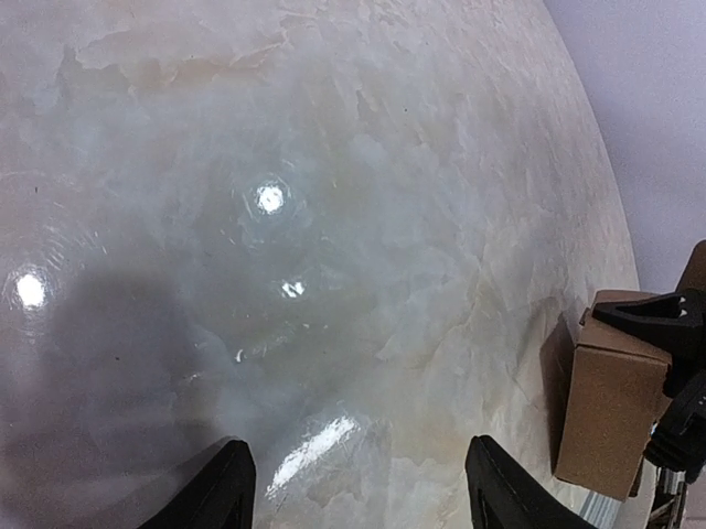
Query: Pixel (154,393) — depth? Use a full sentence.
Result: The camera is separated from pixel (154,393) by 8.5 centimeters.
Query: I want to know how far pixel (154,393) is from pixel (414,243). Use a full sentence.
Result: Between pixel (154,393) and pixel (414,243), the distance is 11.1 centimeters.
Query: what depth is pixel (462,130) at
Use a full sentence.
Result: The estimated depth of pixel (462,130) from the camera is 19.9 centimeters.
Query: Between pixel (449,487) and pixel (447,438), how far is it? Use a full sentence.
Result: In the real scene, pixel (447,438) and pixel (449,487) are separated by 2.5 centimeters, point to point.
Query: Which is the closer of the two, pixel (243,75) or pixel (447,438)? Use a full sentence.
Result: In this photo, of pixel (243,75) and pixel (447,438), the one closer to the camera is pixel (243,75).
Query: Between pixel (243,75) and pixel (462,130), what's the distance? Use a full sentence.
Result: The Euclidean distance from pixel (243,75) to pixel (462,130) measures 12.8 centimeters.
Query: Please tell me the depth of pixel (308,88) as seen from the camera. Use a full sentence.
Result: Pixel (308,88) is at a depth of 13.3 centimeters.
